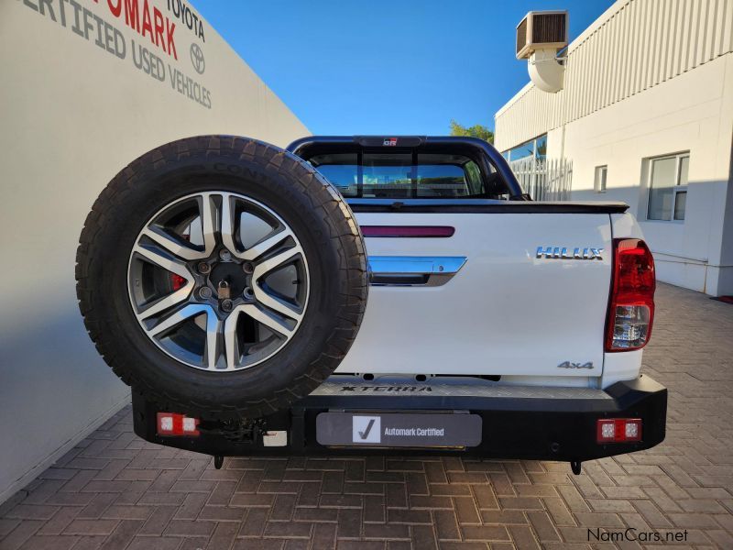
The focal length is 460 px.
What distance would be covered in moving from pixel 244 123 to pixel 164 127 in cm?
351

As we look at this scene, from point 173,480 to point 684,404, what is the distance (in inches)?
159

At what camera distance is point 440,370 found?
2.06 m

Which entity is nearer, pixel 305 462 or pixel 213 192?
pixel 213 192

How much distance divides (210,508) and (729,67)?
9818 millimetres

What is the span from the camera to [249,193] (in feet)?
5.69

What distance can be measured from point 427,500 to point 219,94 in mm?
5839

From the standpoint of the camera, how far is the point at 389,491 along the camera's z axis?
8.89ft

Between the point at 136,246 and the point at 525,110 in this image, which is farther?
the point at 525,110

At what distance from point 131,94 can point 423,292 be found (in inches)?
135

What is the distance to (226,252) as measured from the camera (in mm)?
1834

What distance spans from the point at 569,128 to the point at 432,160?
44.0ft

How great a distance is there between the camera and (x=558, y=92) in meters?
16.0

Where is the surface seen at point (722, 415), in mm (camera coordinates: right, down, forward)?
(2853, 1127, 3727)

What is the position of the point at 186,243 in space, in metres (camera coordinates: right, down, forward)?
(-0.71, -0.12, 1.82)

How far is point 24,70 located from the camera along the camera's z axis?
2.82 metres

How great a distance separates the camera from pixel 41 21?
9.68ft

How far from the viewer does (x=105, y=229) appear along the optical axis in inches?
68.1

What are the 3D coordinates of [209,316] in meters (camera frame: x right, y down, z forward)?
(-0.61, 0.16, 1.82)

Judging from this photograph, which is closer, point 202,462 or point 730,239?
point 202,462

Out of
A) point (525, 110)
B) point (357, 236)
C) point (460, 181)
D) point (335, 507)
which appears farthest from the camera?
point (525, 110)

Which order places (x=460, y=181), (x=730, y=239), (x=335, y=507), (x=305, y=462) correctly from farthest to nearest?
(x=730, y=239)
(x=460, y=181)
(x=305, y=462)
(x=335, y=507)

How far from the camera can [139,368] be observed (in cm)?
177
